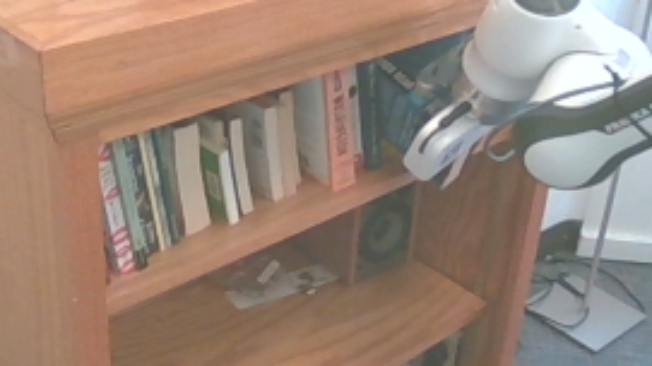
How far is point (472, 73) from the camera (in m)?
1.00
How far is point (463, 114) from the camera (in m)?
1.03
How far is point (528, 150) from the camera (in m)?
0.90
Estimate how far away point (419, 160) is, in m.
1.05
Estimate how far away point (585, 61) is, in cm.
92.0
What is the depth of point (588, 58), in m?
0.92
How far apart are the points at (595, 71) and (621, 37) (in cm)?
5.1
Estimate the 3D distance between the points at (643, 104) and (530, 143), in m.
0.11
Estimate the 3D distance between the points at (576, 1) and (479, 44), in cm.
10.5
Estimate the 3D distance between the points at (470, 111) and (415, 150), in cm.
7.3
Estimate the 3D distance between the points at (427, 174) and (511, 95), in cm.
13.1
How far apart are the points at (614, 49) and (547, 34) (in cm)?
6.9
